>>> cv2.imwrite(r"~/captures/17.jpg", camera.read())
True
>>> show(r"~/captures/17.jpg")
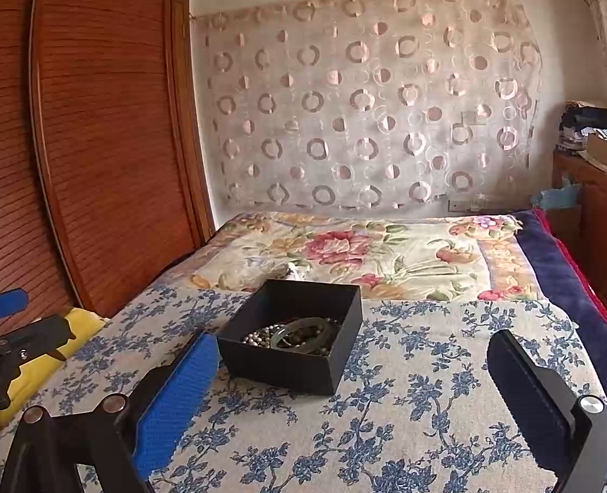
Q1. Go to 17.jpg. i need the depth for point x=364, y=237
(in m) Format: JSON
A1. {"estimate_m": 1.35}

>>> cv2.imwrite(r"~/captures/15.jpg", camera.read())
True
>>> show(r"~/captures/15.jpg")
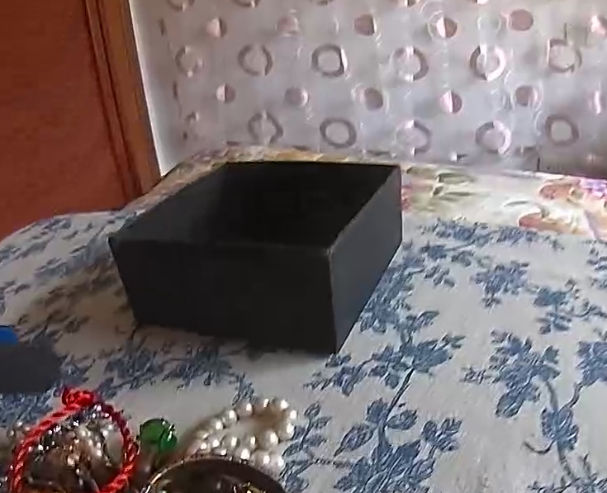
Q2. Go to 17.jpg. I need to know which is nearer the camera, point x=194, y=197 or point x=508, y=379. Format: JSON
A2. {"estimate": "point x=508, y=379"}

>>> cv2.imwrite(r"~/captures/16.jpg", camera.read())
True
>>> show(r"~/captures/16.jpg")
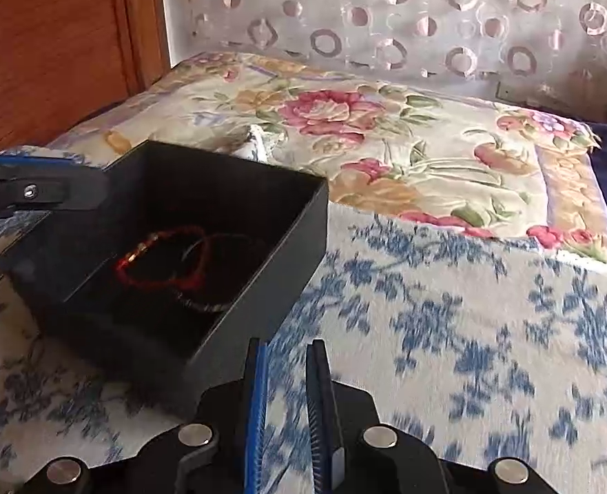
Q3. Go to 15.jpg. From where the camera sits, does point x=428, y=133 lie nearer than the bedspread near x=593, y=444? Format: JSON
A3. {"estimate": false}

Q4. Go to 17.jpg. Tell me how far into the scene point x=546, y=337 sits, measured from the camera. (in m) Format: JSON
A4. {"estimate_m": 0.31}

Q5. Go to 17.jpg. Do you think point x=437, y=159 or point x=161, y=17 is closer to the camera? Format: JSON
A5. {"estimate": "point x=161, y=17"}

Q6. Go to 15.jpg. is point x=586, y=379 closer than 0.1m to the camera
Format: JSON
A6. {"estimate": false}

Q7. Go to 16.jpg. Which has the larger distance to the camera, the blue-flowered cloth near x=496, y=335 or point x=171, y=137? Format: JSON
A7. {"estimate": "point x=171, y=137"}

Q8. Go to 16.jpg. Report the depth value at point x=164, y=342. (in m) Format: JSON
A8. {"estimate_m": 0.20}

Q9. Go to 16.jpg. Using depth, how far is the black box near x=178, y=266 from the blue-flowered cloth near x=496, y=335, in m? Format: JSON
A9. {"estimate_m": 0.18}

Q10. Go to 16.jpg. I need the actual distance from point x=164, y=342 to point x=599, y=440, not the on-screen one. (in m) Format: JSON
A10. {"estimate_m": 0.23}

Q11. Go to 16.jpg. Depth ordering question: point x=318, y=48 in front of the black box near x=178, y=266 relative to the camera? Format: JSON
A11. {"estimate": false}

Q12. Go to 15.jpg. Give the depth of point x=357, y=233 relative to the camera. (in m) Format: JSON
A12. {"estimate_m": 0.24}

